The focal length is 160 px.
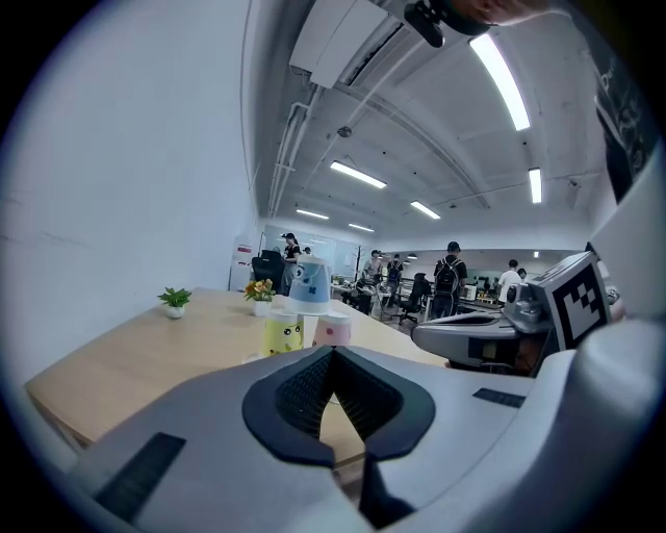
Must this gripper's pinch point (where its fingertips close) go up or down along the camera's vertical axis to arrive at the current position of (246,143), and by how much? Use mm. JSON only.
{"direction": "up", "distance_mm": 1479}

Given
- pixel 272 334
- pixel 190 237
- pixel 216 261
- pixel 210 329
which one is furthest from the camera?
pixel 216 261

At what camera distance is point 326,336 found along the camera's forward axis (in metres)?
0.225

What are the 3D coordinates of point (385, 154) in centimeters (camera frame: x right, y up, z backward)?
(118.2, 254.2, -295.8)

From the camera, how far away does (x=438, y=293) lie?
208.7 centimetres

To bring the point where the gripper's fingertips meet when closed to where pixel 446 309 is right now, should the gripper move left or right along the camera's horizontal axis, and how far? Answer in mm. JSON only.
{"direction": "right", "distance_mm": 1652}

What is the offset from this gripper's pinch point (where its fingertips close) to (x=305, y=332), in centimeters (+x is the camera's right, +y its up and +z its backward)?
(-10.6, -18.0, -42.5)

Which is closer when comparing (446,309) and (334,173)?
(446,309)

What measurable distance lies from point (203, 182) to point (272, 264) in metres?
1.537

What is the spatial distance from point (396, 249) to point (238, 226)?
16.625 feet

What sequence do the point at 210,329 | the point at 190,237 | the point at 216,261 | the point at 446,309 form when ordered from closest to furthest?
the point at 210,329, the point at 190,237, the point at 216,261, the point at 446,309

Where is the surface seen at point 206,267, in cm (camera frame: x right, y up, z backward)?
(-105.9, 0.8, -110.7)

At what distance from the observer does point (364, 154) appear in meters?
3.076

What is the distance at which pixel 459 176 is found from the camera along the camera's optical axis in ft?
8.924

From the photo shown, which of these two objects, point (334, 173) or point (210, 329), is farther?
point (334, 173)

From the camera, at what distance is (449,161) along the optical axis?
7.880 feet

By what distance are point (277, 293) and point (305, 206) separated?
12.940ft

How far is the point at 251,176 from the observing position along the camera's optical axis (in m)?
2.240

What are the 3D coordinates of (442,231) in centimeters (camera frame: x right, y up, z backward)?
(363.1, 120.1, -448.0)

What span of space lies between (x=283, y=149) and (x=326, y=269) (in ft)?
9.414

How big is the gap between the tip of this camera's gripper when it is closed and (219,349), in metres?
0.391

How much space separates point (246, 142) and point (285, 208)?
12.771ft

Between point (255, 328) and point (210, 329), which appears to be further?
point (255, 328)

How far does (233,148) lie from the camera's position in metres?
1.087

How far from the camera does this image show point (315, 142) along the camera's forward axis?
2.818 metres

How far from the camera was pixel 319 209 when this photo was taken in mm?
5375

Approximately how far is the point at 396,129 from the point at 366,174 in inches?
41.23
